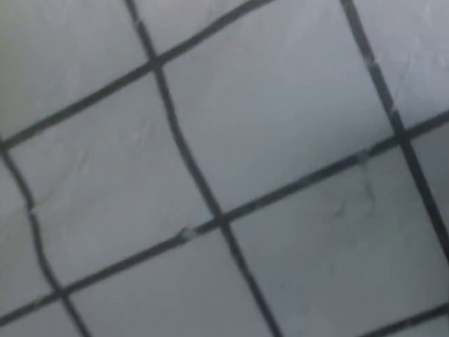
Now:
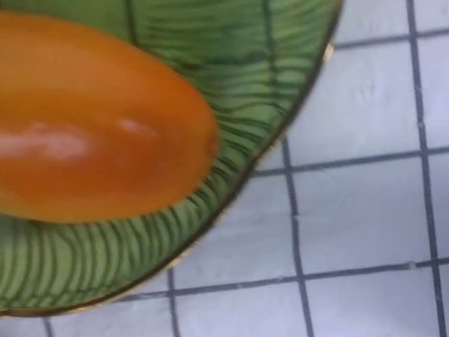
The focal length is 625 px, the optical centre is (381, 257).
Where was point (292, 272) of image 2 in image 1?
[48, 289]
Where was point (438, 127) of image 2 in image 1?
[159, 26]
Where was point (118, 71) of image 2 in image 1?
out of view
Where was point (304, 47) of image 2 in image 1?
out of view
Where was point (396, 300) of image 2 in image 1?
[189, 289]
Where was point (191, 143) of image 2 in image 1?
out of view
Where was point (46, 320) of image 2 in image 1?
out of view
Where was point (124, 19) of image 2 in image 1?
out of view
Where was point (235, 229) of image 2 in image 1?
out of view
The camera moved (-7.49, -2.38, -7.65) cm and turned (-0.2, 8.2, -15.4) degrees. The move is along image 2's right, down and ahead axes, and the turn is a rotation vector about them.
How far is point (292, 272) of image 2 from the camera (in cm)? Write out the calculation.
Match in image 1: (48, 289)
Lens distortion: small
With the camera's turn undone = (48, 289) rotated by (0.2, -8.2, 15.4) degrees = (-72, 179)
Parallax in x = -72 - 292 = -364 px
Pixels from centre = -72 - 381 = -453 px
Depth = (focal length · move right - pixels from centre · move ahead) / parallax = (625 · (-7.49) - (-453) · (-7.65)) / (-364) = (-4681.25 - 3465.45) / (-364) = -8146.7 / (-364) = 22.4 cm
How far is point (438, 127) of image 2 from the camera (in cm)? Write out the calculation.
Match in image 1: (159, 26)
Lens distortion: small
With the camera's turn undone = (159, 26) rotated by (0.2, -8.2, 15.4) degrees = (129, -56)
Parallax in x = 129 - 438 = -309 px
Pixels from centre = 129 - 381 = -252 px
Depth = (focal length · move right - pixels from centre · move ahead) / parallax = (625 · (-7.49) - (-252) · (-7.65)) / (-309) = (-4681.25 - 1927.8) / (-309) = -6609.05 / (-309) = 21.4 cm
